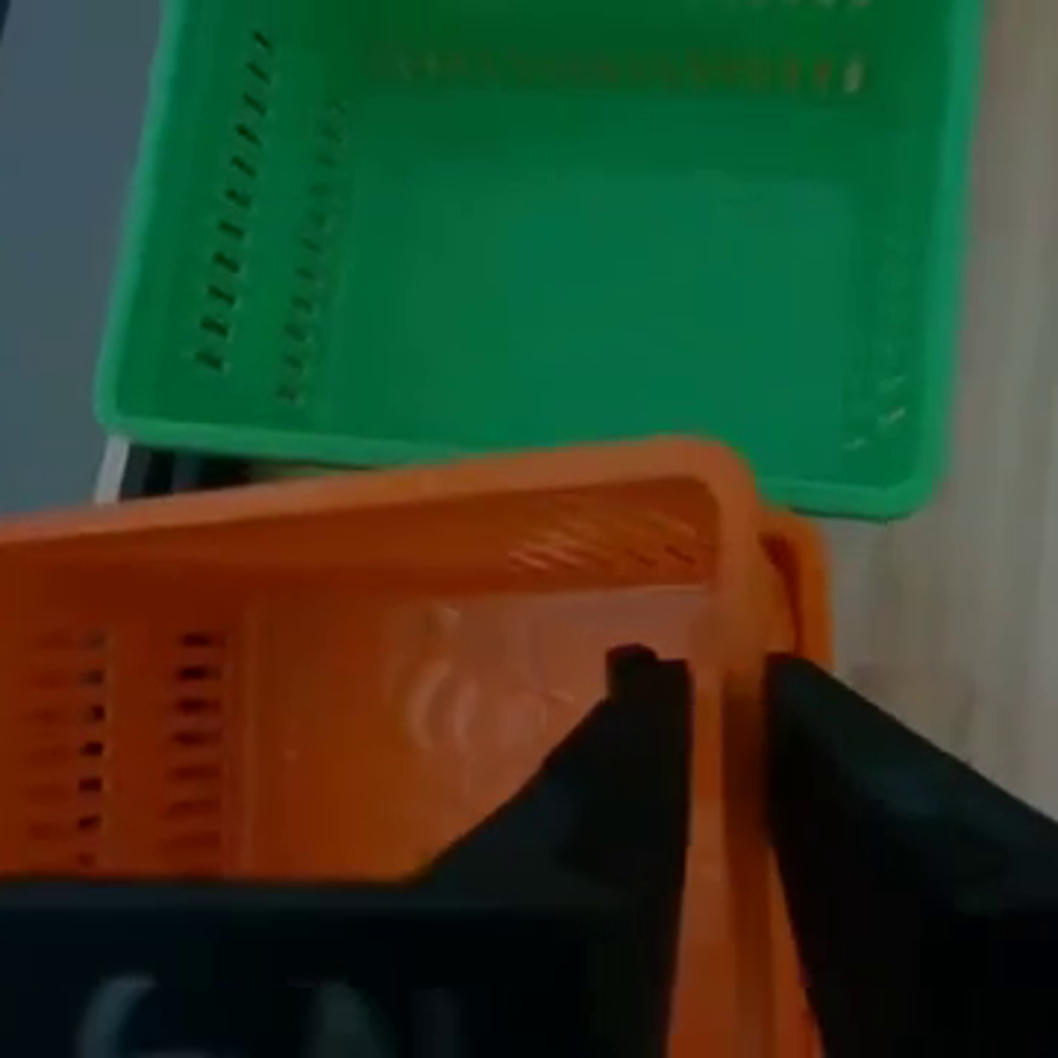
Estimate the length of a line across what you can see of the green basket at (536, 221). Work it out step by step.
Real size ≈ 14.5 cm
Edges: (136, 187), (959, 262)
Size in pixels = √((959 − 136)² + (262 − 187)²) = 826 px
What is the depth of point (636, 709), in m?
0.088
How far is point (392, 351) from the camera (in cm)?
22.4
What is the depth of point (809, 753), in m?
0.085
